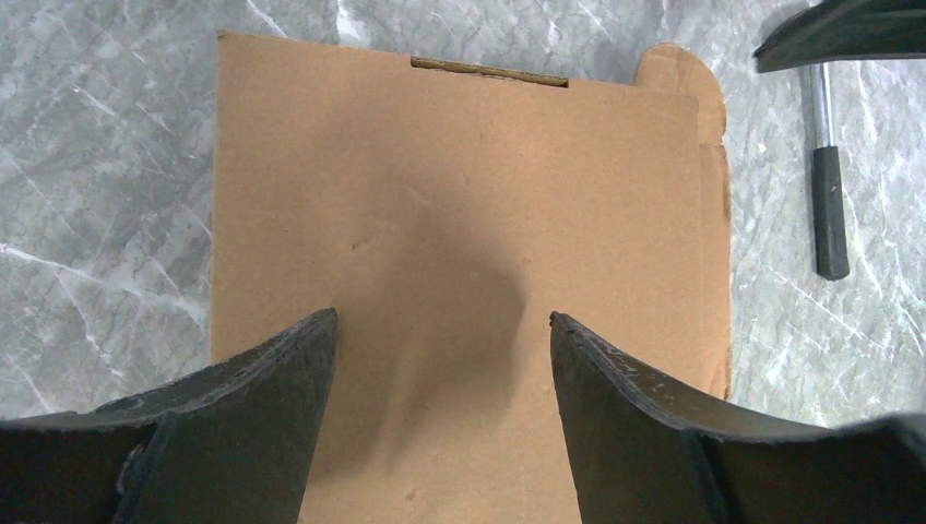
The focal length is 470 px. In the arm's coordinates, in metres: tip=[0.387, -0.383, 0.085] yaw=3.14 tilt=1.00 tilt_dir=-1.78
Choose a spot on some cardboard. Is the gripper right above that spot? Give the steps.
Cardboard: pixel (458, 199)
Where the gripper would land: (435, 319)
Error right in the image: about 0.007 m
Error up in the image: about 0.041 m
Image right, in the arm's axes = (cos(yaw), sin(yaw)) = (cos(3.14), sin(3.14)) = (-1.000, 0.002)
Image up, in the arm's axes = (-sin(yaw), cos(yaw)) = (-0.002, -1.000)
Move = error right * image right + error up * image up = 0.007 * (-1.000, 0.002) + 0.041 * (-0.002, -1.000) = (-0.007, -0.041) m
New position = tip + move = (0.387, -0.383) + (-0.007, -0.041) = (0.380, -0.424) m
Length of the move = sqrt((-0.007)^2 + (-0.041)^2) = 0.042 m
Lined up (within 0.02 m)? 0.042 >= 0.02, so no
